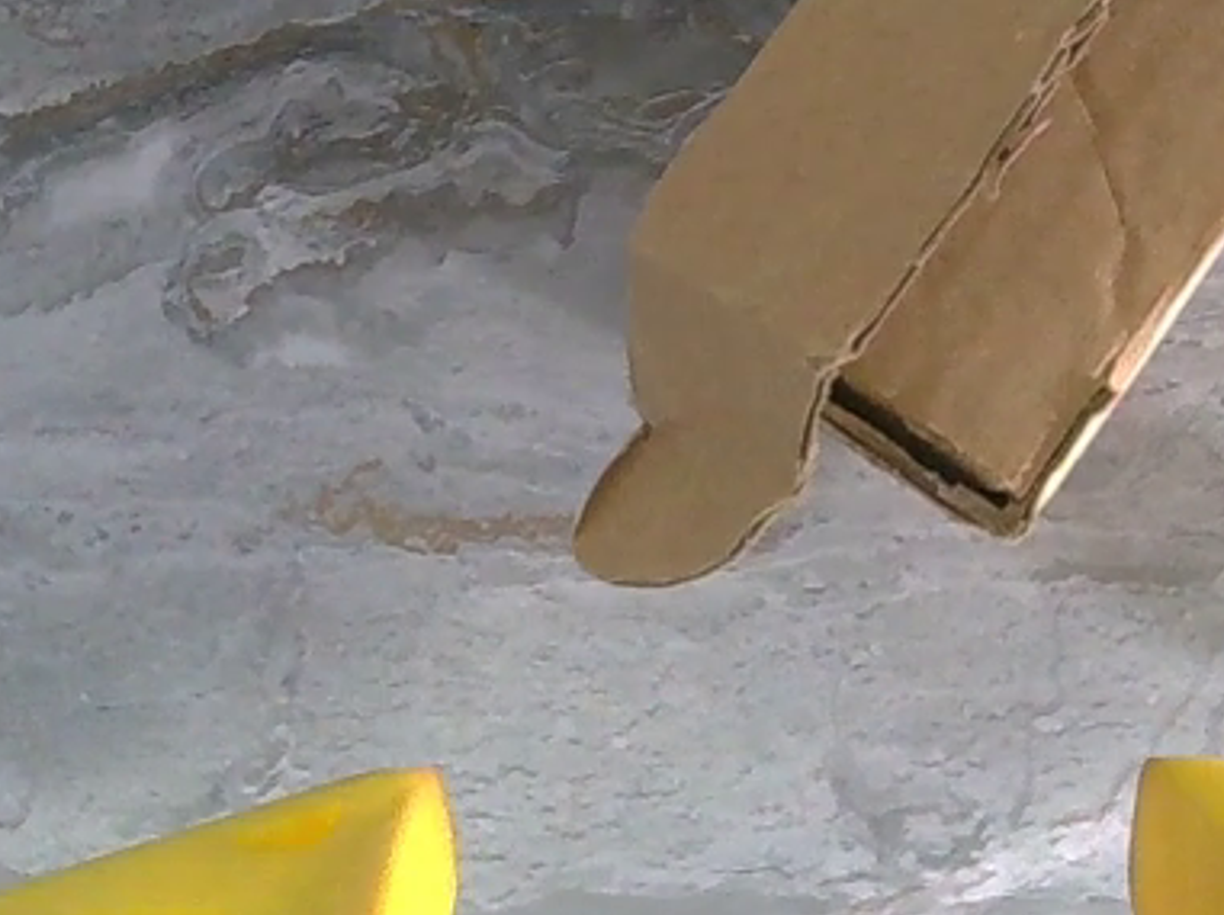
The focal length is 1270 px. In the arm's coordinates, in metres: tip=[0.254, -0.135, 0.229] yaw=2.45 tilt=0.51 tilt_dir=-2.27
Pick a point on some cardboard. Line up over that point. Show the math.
Cardboard: at (978, 171)
Where the gripper would land: (781, 554)
Gap right in the image ≈ 0.022 m
Gap up in the image ≈ 0.058 m
Image right, in the arm's axes = (cos(yaw), sin(yaw)) = (cos(2.45), sin(2.45)) = (-0.770, 0.638)
Image up, in the arm's axes = (-sin(yaw), cos(yaw)) = (-0.638, -0.770)
Move = gap right × image right + gap up × image up = 0.022 × (-0.770, 0.638) + 0.058 × (-0.638, -0.770) = (-0.054, -0.031) m
New position = tip + move = (0.254, -0.135) + (-0.054, -0.031) = (0.200, -0.166) m
Distance to move = √((-0.054)² + (-0.031)²) = 0.062 m
Already lined up (within 0.02 m)? 0.062 ≥ 0.02, so no
